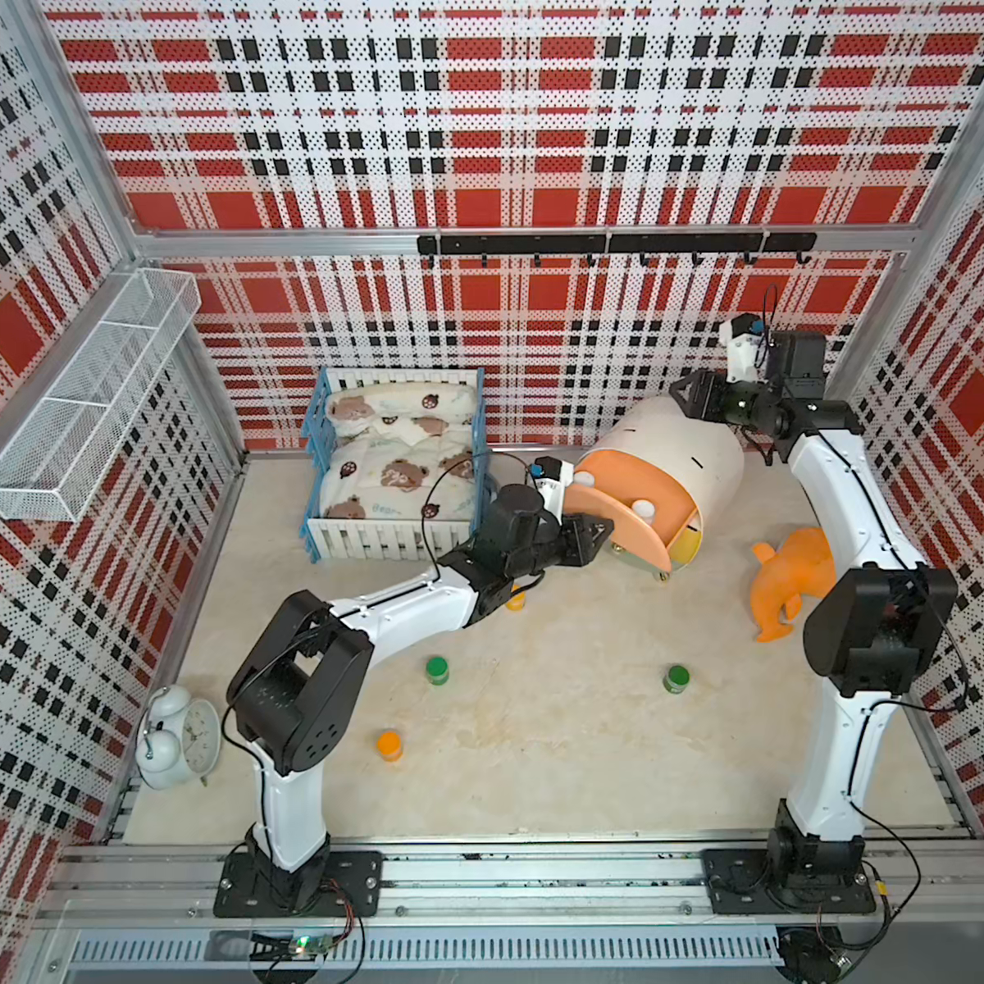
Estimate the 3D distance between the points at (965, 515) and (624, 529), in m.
0.494
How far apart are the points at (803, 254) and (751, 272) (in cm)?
8.8
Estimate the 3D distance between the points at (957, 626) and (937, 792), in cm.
23.3
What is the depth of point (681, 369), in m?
1.149
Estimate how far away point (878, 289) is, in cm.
99.3
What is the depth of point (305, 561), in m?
1.063
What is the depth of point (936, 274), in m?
0.914
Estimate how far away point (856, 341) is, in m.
1.056
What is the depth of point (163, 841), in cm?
79.2
